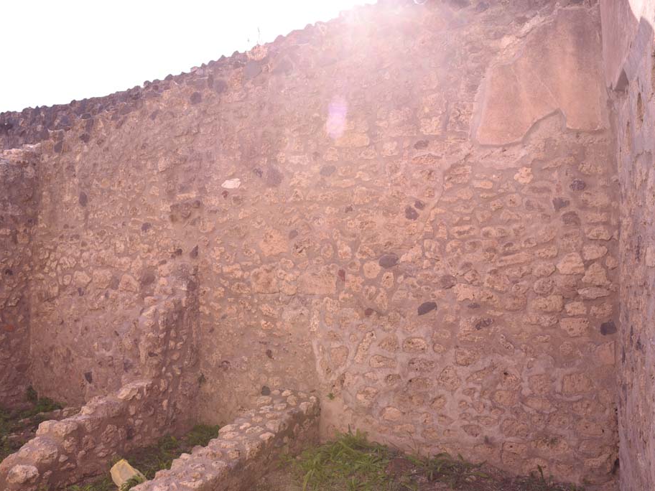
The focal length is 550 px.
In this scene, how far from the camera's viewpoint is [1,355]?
5685 mm

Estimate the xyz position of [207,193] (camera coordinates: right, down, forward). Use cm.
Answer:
(-105, -46, 480)

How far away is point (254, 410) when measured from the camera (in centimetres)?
402

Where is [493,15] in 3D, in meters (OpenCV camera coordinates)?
(1.09, -1.52, 3.63)

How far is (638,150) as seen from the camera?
2647 millimetres

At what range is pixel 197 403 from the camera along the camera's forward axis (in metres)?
4.79

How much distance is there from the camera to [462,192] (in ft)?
12.0

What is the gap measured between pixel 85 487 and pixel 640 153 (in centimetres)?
396

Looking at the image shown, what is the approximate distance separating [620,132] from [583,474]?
6.71 feet

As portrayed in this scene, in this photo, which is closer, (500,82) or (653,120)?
(653,120)

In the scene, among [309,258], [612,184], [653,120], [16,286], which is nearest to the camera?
[653,120]

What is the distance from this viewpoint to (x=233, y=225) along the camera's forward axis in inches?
183

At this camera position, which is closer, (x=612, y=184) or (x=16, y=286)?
(x=612, y=184)

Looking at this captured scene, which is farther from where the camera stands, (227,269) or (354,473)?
(227,269)

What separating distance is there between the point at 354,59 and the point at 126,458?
350 cm

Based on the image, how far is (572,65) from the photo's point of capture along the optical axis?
3.38 meters

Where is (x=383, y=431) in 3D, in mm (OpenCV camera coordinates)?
(393, 1317, 3879)

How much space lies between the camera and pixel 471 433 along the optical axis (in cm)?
359

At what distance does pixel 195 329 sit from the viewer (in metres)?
4.77

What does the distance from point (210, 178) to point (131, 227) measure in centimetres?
106

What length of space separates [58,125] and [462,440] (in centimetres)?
611

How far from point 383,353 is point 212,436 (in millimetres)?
1748

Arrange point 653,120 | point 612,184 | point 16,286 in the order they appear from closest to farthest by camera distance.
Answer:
1. point 653,120
2. point 612,184
3. point 16,286
